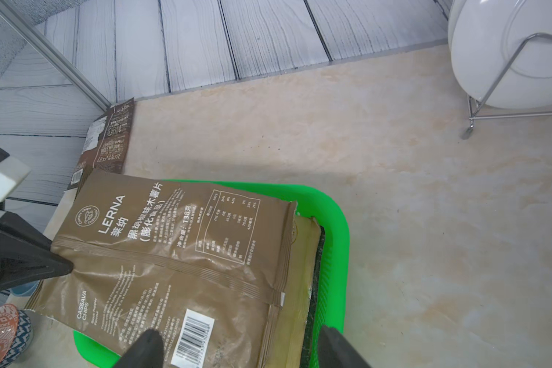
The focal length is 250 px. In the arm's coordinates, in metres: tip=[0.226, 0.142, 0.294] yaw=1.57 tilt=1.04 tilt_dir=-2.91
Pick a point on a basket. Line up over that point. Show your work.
Basket: pixel (315, 204)
Spot straight below the gripper: (319, 344)
Offset right in the image ≈ 0.025 m
Offset up in the image ≈ 0.146 m
Image right, in the arm's axes = (cos(yaw), sin(yaw)) = (cos(1.57), sin(1.57)) = (0.001, 1.000)
Image up, in the arm's axes = (-sin(yaw), cos(yaw)) = (-1.000, 0.001)
Move = offset right * image right + offset up * image up = 0.025 * (0.001, 1.000) + 0.146 * (-1.000, 0.001) = (-0.146, 0.025) m
Goal = tip + move = (0.226, 0.142) + (-0.146, 0.025) = (0.080, 0.167) m
Length of the move = sqrt((-0.146)^2 + 0.025^2) = 0.148 m
Lined up before the move (within 0.02 m)? 0.148 >= 0.02, so no
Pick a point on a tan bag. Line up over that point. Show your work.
Tan bag: pixel (178, 252)
Spot straight below the gripper: (319, 344)
Offset right in the image ≈ -0.108 m
Offset up in the image ≈ 0.072 m
Image right, in the arm's axes = (cos(yaw), sin(yaw)) = (cos(1.57), sin(1.57)) = (0.001, 1.000)
Image up, in the arm's axes = (-sin(yaw), cos(yaw)) = (-1.000, 0.001)
Move = offset right * image right + offset up * image up = -0.108 * (0.001, 1.000) + 0.072 * (-1.000, 0.001) = (-0.072, -0.108) m
Goal = tip + move = (0.226, 0.142) + (-0.072, -0.108) = (0.154, 0.034) m
Length of the move = sqrt((-0.072)^2 + (-0.108)^2) = 0.130 m
Lined up before the move (within 0.02 m)? 0.130 >= 0.02, so no
